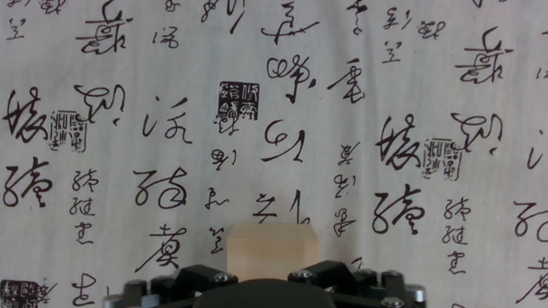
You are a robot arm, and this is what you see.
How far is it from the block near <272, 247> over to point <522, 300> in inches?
8.1
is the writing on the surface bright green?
No, it's dark, close to black.
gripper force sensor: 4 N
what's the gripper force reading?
4 N
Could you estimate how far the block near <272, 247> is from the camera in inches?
11.5
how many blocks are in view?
There is one block in view.
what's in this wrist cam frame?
A gripper at the bottom edge is at a plain light tan block on a pale surface covered in dark calligraphy-style characters and seal-like stamps.
